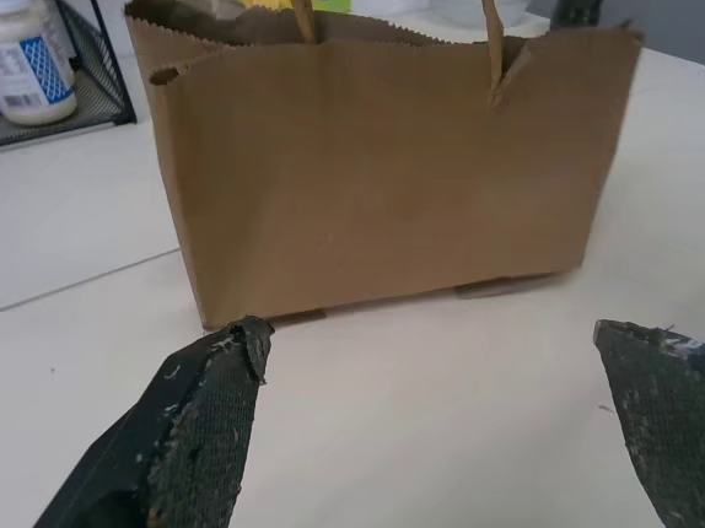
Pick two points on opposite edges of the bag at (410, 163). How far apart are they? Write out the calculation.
True size ≈ 19.4 cm
Opposite edges: (160, 163), (611, 163)
Size in pixels = 611 − 160 = 451 px
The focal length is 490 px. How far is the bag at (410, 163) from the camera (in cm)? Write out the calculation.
Distance from the camera = focal length × true size ÷ size in pixels = 490 × 19.4 ÷ 451 = 21.1 cm
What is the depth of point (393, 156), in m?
0.197
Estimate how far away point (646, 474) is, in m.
0.083
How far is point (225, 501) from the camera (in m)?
0.078
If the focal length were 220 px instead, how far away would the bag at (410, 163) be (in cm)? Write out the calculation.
Distance from the camera = focal length × true size ÷ size in pixels = 220 × 19.4 ÷ 451 = 9.5 cm
